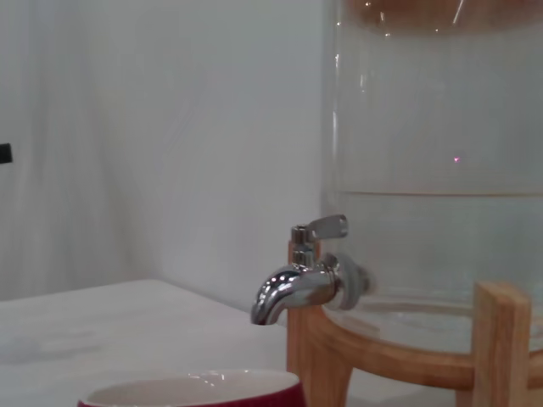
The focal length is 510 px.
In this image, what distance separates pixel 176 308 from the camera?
2.239 feet

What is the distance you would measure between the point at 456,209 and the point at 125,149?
2.455 feet

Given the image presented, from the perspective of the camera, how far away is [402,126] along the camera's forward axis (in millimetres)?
275

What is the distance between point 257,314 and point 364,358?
60mm

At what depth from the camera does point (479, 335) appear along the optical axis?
0.24 m

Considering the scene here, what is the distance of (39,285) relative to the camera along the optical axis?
1.37 m

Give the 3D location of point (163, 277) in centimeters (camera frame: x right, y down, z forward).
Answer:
(-18.7, 11.8, 84.4)

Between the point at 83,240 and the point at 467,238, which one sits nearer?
the point at 467,238

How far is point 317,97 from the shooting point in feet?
1.78

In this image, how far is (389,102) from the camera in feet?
0.91

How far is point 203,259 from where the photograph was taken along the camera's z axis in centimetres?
74.3

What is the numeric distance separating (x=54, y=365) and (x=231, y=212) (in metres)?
0.28

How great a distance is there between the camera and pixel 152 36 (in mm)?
810

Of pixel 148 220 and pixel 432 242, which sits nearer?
pixel 432 242

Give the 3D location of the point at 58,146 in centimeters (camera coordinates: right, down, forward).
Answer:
(-49.9, -13.6, 118.6)

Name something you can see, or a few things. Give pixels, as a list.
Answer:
- glass dispenser (433, 161)

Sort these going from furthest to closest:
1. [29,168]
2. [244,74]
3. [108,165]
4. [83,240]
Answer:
[29,168] → [83,240] → [108,165] → [244,74]

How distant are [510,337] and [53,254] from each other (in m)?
1.23
